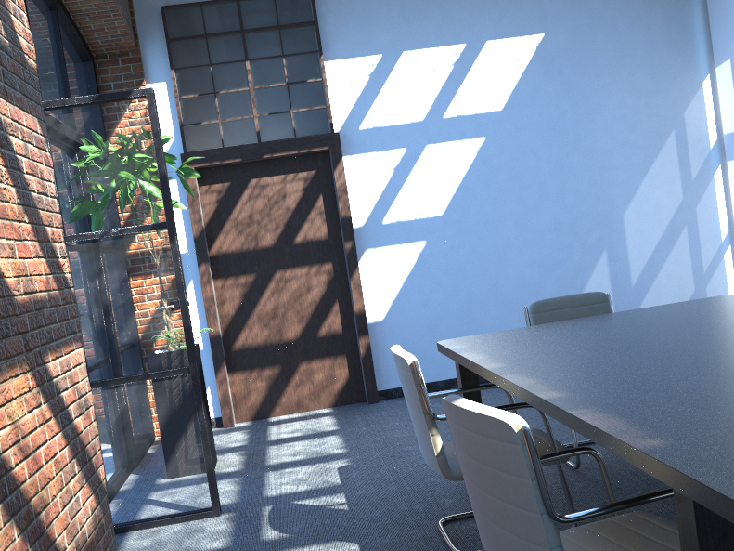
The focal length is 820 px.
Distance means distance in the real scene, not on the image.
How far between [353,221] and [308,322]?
1.00 m

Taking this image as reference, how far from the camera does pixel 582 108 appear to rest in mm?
7607

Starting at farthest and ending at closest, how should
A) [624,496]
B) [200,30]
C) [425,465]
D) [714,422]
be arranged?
[200,30], [425,465], [624,496], [714,422]

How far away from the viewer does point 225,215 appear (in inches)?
289

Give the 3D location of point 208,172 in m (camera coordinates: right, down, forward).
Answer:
(-1.41, -0.91, 7.31)

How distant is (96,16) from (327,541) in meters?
4.57

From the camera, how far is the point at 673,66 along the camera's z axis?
25.2 feet

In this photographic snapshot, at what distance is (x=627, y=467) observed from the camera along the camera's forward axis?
14.8 feet

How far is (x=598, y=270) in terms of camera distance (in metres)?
7.65

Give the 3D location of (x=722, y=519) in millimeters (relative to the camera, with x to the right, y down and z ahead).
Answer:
(859, 590, 1983)

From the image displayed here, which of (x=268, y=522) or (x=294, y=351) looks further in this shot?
(x=294, y=351)

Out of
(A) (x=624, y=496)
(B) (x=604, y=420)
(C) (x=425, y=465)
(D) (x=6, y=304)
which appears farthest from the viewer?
(C) (x=425, y=465)

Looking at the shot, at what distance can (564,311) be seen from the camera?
5.07 meters

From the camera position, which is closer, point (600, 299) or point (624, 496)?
point (624, 496)

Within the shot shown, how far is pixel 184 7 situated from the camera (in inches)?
282

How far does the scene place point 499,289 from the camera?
298 inches

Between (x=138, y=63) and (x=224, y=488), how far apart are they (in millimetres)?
3838

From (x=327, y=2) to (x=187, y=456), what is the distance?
4.40 m

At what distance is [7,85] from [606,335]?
285 cm

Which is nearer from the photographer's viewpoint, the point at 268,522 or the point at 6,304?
the point at 6,304

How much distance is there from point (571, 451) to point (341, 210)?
480 centimetres

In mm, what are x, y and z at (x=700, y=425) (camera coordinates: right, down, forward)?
(886, 398, 2187)

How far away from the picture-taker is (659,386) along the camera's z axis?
2.72 m
